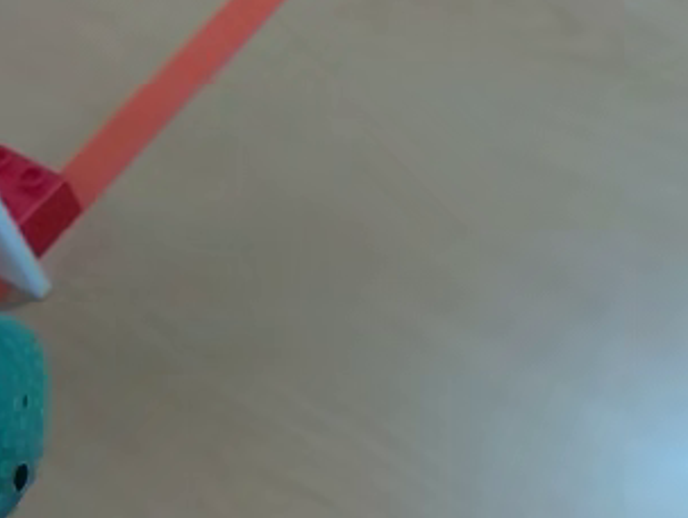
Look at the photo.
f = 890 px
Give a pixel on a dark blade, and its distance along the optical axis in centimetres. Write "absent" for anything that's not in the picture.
absent
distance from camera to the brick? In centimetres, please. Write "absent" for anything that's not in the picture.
34.0
